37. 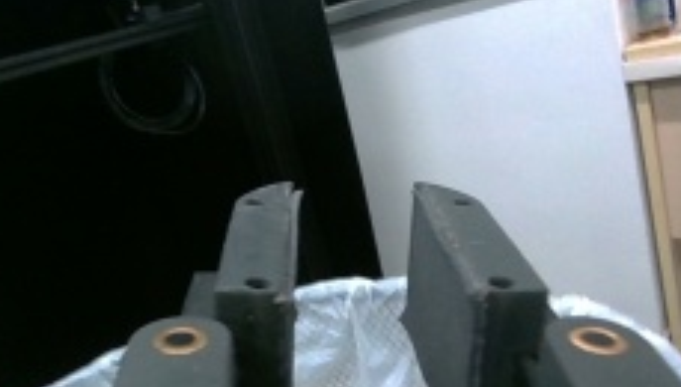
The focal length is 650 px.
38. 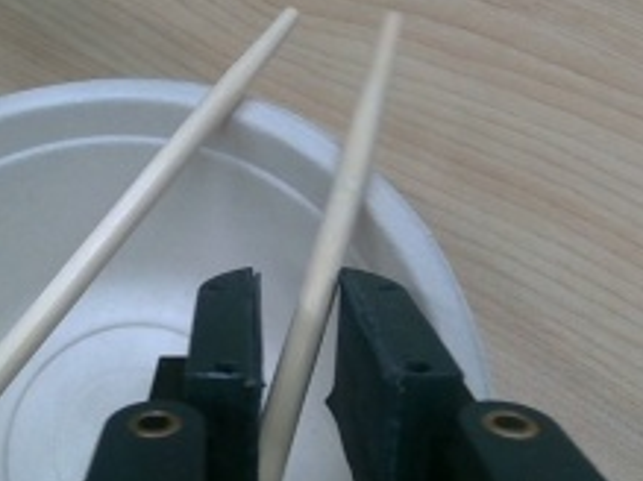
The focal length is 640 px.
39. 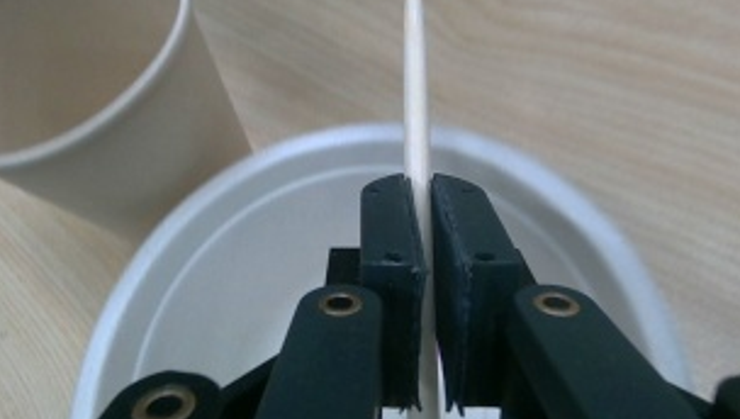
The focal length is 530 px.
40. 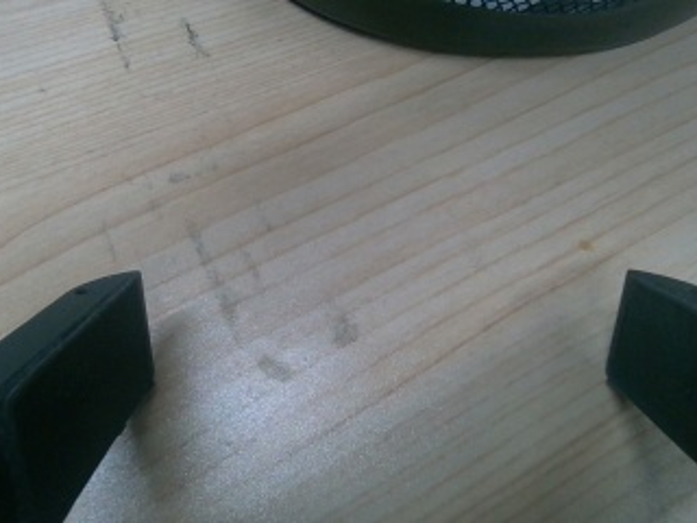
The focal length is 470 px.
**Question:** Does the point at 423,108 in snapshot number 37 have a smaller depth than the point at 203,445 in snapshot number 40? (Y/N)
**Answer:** N

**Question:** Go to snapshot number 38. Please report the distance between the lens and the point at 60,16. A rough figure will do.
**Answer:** about 0.2 meters

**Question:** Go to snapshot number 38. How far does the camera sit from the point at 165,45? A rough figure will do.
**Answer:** about 0.2 meters

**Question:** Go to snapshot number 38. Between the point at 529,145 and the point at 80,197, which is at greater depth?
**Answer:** the point at 529,145

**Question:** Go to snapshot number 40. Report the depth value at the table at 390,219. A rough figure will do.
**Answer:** about 0.1 meters

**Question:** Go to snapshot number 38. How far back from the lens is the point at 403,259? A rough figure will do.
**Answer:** about 0.1 meters

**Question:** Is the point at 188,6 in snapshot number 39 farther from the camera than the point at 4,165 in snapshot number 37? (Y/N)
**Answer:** N

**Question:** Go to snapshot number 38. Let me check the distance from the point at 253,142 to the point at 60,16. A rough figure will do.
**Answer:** about 0.1 meters

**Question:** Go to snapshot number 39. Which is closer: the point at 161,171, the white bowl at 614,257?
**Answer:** the white bowl at 614,257

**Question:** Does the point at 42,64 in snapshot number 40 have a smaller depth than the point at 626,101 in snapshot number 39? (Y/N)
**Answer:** Y

